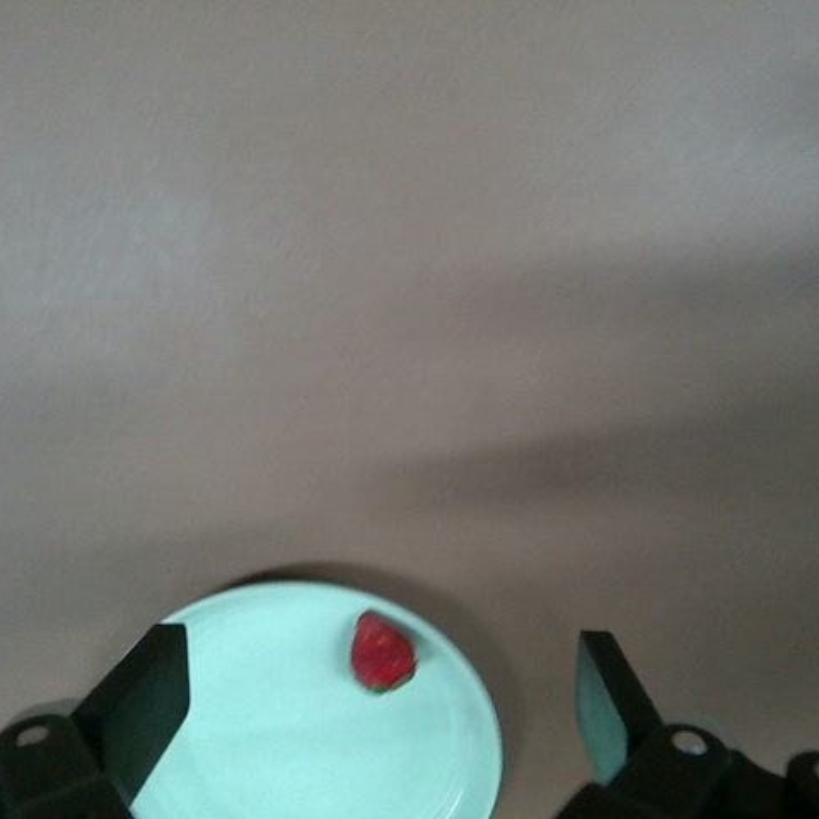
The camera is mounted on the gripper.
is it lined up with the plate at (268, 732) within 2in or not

No.

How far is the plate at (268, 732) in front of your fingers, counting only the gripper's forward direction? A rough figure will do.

16cm.

